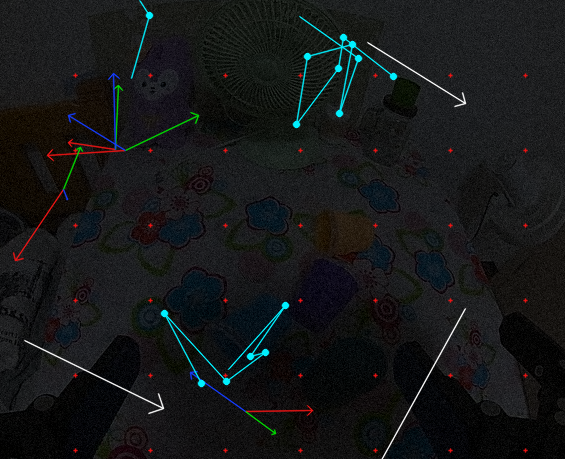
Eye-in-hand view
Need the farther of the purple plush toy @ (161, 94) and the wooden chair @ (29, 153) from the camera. wooden chair
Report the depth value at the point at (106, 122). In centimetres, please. 56.1
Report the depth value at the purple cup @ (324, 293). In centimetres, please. 34.8
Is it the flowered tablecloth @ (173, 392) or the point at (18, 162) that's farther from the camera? point at (18, 162)
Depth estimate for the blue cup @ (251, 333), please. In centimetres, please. 29.7
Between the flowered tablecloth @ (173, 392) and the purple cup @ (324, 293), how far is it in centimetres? 21.4
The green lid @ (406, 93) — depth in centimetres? 51.1
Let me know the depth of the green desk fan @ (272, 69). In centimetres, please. 38.0
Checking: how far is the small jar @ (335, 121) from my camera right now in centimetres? 61.0
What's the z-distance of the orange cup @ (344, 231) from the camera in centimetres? 41.0
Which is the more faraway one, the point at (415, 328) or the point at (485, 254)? point at (485, 254)
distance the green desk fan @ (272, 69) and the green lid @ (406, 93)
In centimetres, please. 28.5
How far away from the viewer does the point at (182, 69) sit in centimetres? 50.0
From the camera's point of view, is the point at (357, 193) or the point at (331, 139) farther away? point at (331, 139)
